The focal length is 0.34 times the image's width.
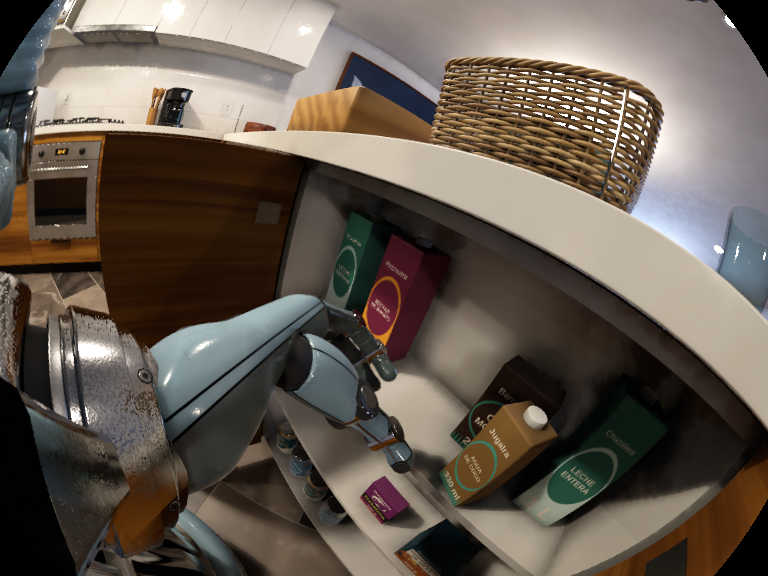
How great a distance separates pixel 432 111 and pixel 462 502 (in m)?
3.415

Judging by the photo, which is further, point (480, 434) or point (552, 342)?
point (552, 342)

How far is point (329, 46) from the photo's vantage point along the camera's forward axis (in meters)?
1.619

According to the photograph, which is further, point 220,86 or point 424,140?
point 220,86

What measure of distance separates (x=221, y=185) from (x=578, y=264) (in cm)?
41.8

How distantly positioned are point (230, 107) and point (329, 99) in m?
1.925

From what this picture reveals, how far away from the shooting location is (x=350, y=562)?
0.416 metres

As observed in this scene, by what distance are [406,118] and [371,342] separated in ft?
1.210

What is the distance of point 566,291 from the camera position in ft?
0.484

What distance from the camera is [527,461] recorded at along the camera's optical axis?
0.191 meters

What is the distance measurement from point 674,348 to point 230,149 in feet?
1.661

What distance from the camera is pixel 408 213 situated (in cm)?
47.4

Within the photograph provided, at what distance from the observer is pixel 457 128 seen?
0.754ft

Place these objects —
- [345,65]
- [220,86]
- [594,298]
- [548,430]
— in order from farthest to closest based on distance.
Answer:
[345,65]
[220,86]
[548,430]
[594,298]

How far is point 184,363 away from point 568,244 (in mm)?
164

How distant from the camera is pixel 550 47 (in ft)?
3.090

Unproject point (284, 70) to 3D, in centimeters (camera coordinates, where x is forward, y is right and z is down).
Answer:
(153.5, -81.4, -178.0)

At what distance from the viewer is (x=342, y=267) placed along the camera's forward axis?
0.472 metres

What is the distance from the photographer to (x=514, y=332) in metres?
0.335

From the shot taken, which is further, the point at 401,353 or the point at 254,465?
the point at 254,465

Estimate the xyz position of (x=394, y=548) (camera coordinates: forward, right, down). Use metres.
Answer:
(0.322, 0.020, 0.488)

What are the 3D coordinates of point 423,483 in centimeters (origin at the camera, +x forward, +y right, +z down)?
(25.2, 4.7, 23.2)

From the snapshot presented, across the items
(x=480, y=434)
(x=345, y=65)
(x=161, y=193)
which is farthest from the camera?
(x=345, y=65)
